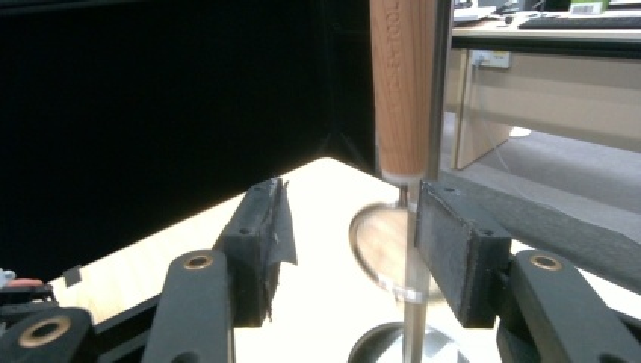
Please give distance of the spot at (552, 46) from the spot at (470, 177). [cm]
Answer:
105.2 centimeters
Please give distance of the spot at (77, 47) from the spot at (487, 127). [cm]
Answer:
198.1 centimeters
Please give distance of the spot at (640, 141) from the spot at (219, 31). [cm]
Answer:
165.0 centimeters
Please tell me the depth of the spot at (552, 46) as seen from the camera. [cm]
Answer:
95.6 centimeters
